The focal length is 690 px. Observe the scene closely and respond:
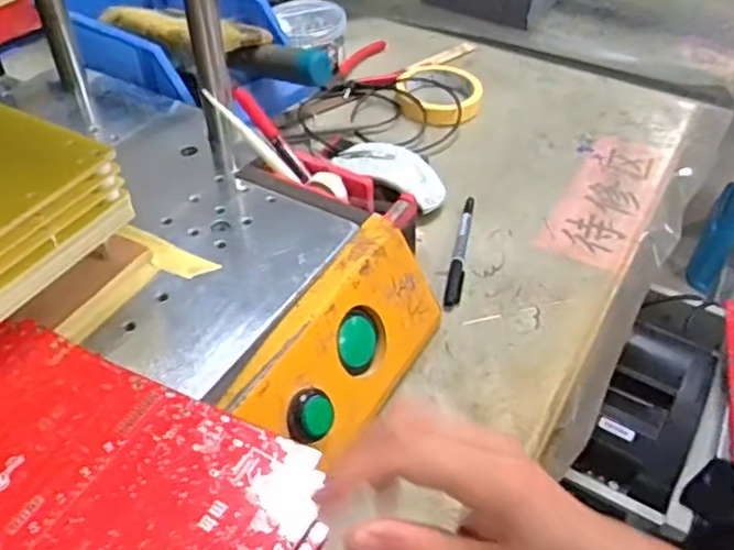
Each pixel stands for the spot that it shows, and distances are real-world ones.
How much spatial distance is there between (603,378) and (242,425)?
284mm

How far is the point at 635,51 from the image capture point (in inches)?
36.23

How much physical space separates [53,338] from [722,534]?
0.362 meters

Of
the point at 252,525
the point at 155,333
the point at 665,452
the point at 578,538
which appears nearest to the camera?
the point at 578,538

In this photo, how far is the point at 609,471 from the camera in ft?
2.064

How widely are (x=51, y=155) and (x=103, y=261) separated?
8.0 centimetres

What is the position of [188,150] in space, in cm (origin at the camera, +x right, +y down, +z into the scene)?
(-14.7, -10.3, 57.0)

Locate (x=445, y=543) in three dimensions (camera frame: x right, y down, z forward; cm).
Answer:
(3.2, 10.8, 27.9)

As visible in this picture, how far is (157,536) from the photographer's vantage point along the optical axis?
0.326 m

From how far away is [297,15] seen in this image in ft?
2.728

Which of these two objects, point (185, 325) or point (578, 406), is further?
point (578, 406)

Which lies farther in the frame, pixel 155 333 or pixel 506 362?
pixel 506 362

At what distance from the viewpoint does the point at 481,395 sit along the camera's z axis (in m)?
0.493

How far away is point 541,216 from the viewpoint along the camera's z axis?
635 mm

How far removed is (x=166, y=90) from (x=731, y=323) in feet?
1.954

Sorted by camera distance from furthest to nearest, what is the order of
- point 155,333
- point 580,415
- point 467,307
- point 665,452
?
point 665,452 > point 467,307 > point 580,415 > point 155,333

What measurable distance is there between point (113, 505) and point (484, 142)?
53.1cm

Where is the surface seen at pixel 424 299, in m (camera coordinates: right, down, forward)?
(0.043, 0.019, 0.519)

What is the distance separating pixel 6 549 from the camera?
1.039 feet

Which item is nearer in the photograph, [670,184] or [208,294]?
[208,294]

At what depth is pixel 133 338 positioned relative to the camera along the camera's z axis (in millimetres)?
428

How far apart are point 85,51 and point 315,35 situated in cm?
27.4

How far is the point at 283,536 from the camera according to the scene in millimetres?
330
